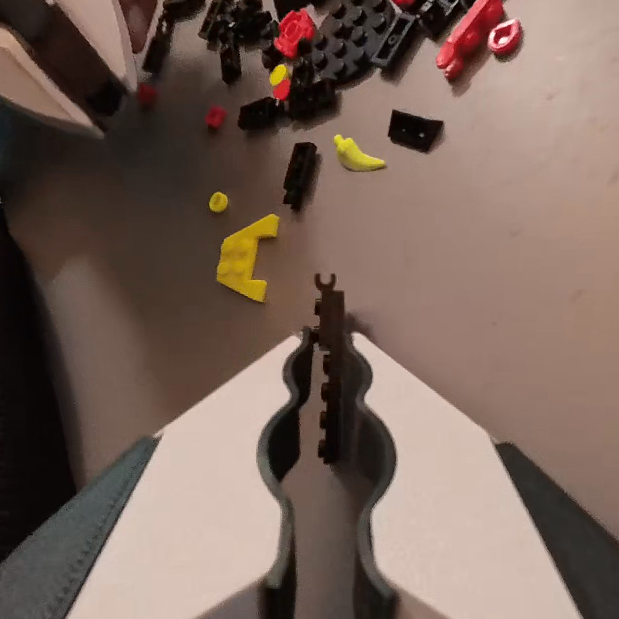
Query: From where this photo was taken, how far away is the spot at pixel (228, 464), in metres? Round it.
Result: Estimated at 0.09 m.
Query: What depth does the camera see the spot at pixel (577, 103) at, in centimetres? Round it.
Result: Looks like 14 cm.
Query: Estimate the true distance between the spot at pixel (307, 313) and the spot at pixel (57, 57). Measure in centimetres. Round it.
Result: Approximately 9 cm.
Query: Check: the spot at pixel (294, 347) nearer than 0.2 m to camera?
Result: Yes
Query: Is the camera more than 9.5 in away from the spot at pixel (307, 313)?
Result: No
